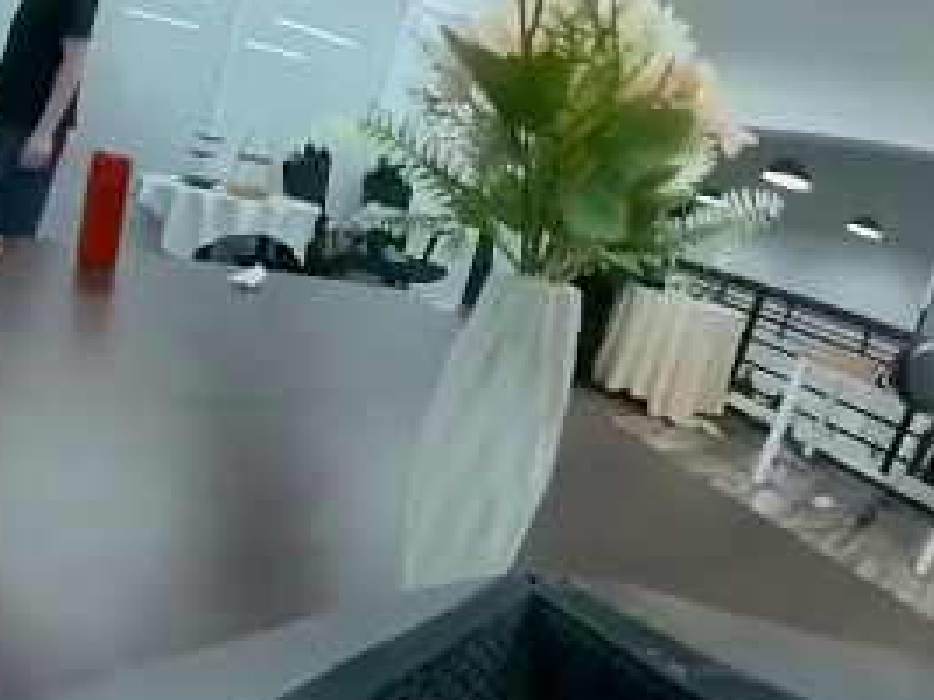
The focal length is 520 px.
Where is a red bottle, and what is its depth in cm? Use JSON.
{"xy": [106, 173], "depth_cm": 66.4}
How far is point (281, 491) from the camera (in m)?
0.36
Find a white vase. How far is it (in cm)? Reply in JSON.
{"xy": [487, 446], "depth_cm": 24.6}
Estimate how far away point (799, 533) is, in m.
2.12
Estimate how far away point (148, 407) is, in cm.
40.3
